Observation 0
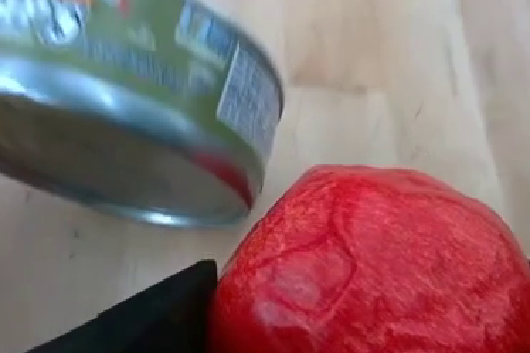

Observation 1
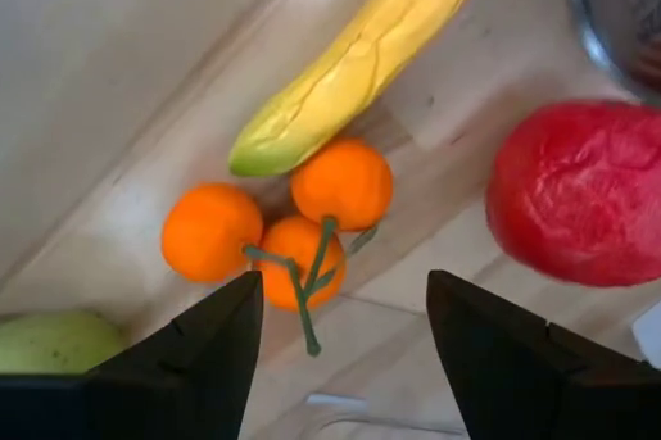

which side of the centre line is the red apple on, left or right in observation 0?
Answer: Right
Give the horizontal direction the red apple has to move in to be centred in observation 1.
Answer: Left
